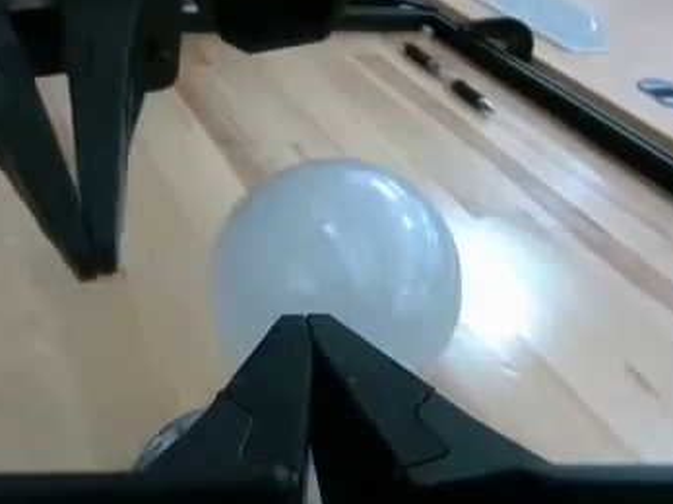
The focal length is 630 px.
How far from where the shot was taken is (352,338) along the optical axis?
9.6 cm

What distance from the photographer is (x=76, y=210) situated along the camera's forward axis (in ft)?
0.390

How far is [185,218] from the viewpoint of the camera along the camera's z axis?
0.357 m

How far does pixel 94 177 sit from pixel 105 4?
4.1 centimetres

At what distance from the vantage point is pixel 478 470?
0.198 ft

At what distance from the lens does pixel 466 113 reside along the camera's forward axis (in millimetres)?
558

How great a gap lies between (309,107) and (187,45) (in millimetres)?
140

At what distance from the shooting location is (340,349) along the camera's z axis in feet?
0.297

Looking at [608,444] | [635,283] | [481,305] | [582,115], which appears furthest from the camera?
[582,115]

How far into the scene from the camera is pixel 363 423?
0.235 ft

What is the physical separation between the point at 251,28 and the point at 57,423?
6.59 inches

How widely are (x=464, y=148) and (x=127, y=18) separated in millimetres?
398

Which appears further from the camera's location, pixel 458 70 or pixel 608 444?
pixel 458 70

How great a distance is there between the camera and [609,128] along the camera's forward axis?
1.831ft

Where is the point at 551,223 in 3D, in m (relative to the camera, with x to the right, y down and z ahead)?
(0.143, -0.019, 0.440)

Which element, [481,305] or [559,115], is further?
[559,115]

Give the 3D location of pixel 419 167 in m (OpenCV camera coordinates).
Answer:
(0.059, -0.061, 0.463)

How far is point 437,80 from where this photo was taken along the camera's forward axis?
0.601m

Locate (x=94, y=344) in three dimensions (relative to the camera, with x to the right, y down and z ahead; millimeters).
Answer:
(-109, 41, 273)

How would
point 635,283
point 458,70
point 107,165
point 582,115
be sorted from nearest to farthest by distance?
point 107,165 < point 635,283 < point 582,115 < point 458,70

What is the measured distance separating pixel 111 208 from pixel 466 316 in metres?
0.255

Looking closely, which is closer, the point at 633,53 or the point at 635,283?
the point at 635,283

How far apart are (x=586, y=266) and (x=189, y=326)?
252 millimetres
